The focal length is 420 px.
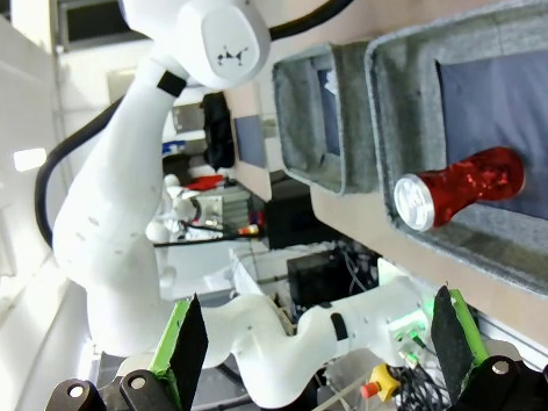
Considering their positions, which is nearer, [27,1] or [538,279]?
[538,279]

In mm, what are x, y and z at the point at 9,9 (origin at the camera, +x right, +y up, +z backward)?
(-3508, 2547, -4427)

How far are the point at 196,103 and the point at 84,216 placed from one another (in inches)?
203.75

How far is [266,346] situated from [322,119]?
44.3cm

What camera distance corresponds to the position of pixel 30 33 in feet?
15.15

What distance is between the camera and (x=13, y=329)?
2.58m

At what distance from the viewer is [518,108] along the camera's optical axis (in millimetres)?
349

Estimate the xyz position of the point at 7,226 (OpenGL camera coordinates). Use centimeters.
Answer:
(-213.6, -18.6, -295.2)

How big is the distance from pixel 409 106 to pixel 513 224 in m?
0.19

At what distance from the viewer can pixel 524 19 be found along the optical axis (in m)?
0.30

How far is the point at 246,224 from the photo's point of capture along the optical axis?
6.965 feet

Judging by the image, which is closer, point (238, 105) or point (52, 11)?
point (238, 105)

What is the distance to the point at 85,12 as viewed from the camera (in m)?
4.98

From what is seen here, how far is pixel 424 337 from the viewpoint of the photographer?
810 millimetres

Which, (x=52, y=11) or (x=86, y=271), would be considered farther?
(x=52, y=11)

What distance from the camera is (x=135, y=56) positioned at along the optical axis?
206.53 inches

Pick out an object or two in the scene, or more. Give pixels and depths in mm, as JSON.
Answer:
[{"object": "red soda can", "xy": [459, 190], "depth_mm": 340}]

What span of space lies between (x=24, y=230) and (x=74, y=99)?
8.287ft
